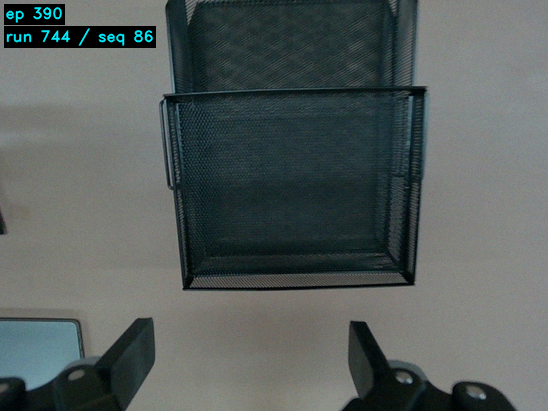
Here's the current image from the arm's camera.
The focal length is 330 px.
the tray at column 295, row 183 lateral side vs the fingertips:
right
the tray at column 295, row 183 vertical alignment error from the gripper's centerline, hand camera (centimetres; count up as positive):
5.6
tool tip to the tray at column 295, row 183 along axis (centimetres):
31.9
